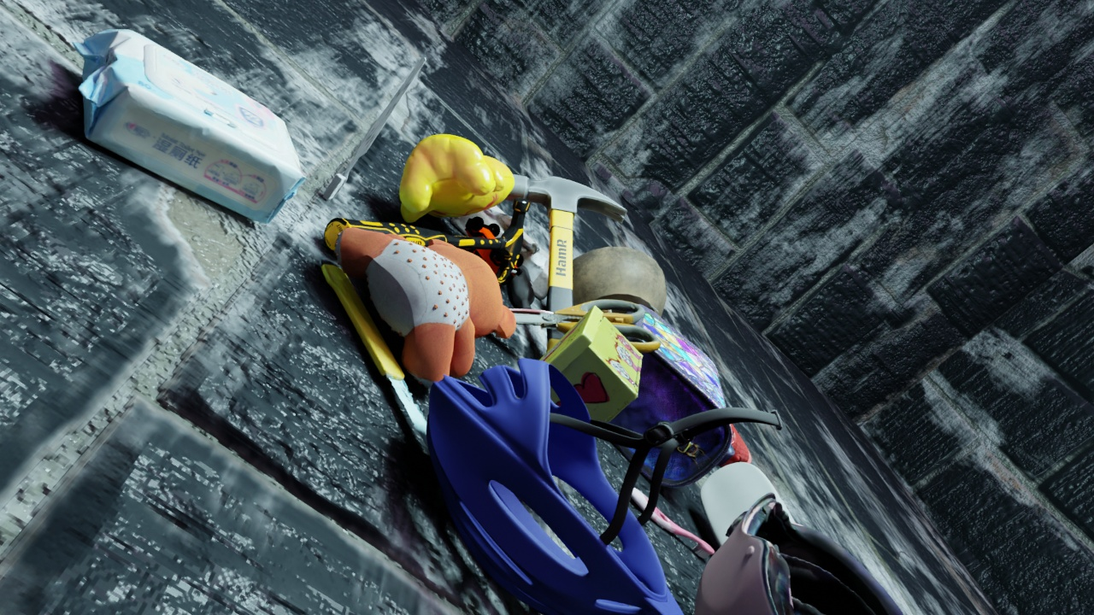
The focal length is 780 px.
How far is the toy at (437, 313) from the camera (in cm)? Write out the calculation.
Opposite edges: (359, 228), (456, 378)
Actual size parallel to the image plane ≈ 16.7 cm
Size in the image = √((456 − 359)² + (378 − 228)²) = 179 px
Depth = focal length × actual size ÷ size in the image = 780 × 16.7 ÷ 179 = 72.8 cm
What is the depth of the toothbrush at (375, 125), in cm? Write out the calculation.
Opposite edges: (425, 59), (324, 199)
Actual size parallel to the image plane ≈ 17.6 cm
Size in the image = √((425 − 324)² + (199 − 59)²) = 173 px
Depth = focal length × actual size ÷ size in the image = 780 × 17.6 ÷ 173 = 79.4 cm
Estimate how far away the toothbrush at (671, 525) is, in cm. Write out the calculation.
Opposite edges: (631, 493), (711, 555)
Actual size parallel to the image plane ≈ 11.2 cm
Size in the image = √((711 − 631)² + (555 − 493)²) = 101 px
Depth = focal length × actual size ÷ size in the image = 780 × 11.2 ÷ 101 = 86.5 cm
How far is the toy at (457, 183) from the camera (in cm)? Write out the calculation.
Opposite edges: (400, 181), (515, 181)
Actual size parallel to the image plane ≈ 14.2 cm
Size in the image = 515 − 400 = 115 px
Depth = focal length × actual size ÷ size in the image = 780 × 14.2 ÷ 115 = 96.3 cm
